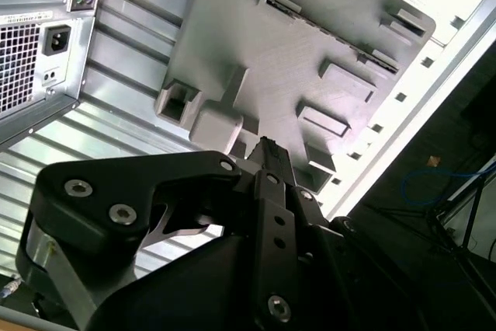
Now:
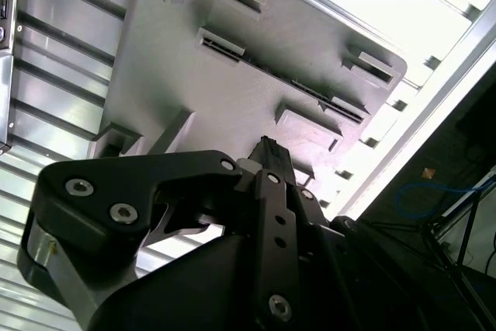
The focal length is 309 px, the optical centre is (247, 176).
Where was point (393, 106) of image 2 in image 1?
[421, 62]
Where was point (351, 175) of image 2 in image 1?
[381, 128]
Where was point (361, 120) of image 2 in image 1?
[396, 71]
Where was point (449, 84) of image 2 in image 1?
[470, 42]
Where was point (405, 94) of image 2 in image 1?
[433, 51]
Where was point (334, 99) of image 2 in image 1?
[374, 51]
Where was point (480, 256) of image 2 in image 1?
[484, 241]
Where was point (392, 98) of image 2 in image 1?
[420, 55]
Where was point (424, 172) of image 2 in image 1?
[430, 160]
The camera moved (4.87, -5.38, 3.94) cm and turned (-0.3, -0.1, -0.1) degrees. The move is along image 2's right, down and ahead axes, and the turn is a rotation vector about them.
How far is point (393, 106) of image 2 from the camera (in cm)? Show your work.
In image 1: (421, 62)
Lens distortion: small
Corrected for the turn = (421, 62) rotated by (0.3, 0.1, 0.1) degrees = (422, 60)
Shift in y = 60 - 106 = -46 px
Pixels from centre = 60 - 176 = -116 px
Depth = (focal length · move down - pixels from centre · move ahead) / shift = (309 · (-5.38) - (-116) · 3.94) / (-46) = (-1662.42 - (-457.04)) / (-46) = -1205.38 / (-46) = 26.2 cm
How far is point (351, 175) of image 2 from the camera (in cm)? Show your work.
In image 1: (381, 128)
Lens distortion: small
Corrected for the turn = (381, 128) rotated by (0.3, 0.1, 0.1) degrees = (382, 127)
Shift in y = 127 - 175 = -48 px
Pixels from centre = 127 - 176 = -49 px
Depth = (focal length · move down - pixels from centre · move ahead) / shift = (309 · (-5.38) - (-49) · 3.94) / (-48) = (-1662.42 - (-193.06)) / (-48) = -1469.36 / (-48) = 30.6 cm
